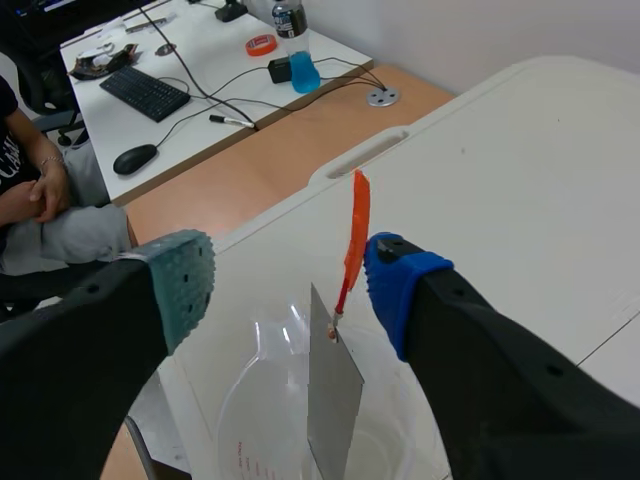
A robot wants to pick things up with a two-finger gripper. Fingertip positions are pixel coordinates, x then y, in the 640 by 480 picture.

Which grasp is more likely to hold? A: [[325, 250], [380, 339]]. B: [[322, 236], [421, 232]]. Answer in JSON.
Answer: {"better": "B", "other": "slips"}

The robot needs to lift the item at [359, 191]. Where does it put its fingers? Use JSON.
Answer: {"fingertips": [[340, 236], [401, 232]]}

